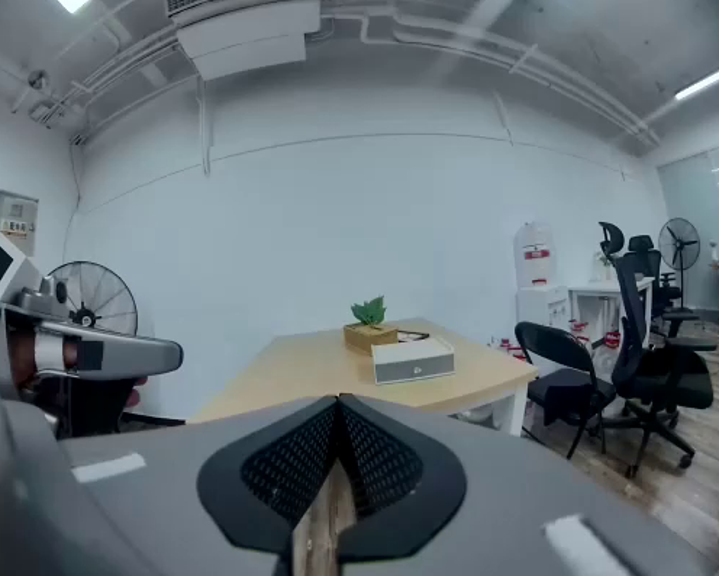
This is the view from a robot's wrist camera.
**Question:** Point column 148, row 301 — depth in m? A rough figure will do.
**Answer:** 1.3 metres.

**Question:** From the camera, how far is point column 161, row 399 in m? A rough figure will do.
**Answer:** 1.3 metres.

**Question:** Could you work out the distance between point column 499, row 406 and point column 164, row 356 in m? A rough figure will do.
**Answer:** 0.8 metres.

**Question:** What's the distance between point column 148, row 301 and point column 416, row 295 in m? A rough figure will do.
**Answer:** 2.1 metres.

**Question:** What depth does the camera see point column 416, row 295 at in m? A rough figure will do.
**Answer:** 1.5 metres.

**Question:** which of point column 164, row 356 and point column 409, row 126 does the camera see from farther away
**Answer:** Point column 409, row 126.

